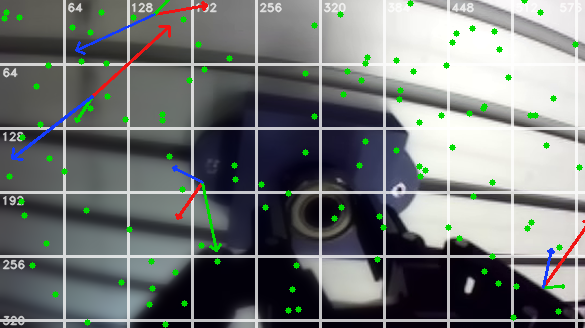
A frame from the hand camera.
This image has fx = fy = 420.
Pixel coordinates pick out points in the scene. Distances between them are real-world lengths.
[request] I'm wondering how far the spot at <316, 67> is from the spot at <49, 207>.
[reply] approx. 17.7 centimetres
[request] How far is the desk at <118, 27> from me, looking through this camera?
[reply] approx. 17.3 centimetres
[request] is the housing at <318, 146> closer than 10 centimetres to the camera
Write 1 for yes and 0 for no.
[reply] 0
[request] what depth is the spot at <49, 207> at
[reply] approx. 22.1 centimetres
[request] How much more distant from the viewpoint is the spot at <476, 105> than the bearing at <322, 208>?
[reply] approx. 3.1 centimetres
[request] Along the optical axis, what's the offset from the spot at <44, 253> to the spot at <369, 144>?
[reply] approx. -4.5 centimetres
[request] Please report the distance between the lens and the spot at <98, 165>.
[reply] approx. 20.6 centimetres
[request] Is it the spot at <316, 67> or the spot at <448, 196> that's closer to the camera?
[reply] the spot at <316, 67>
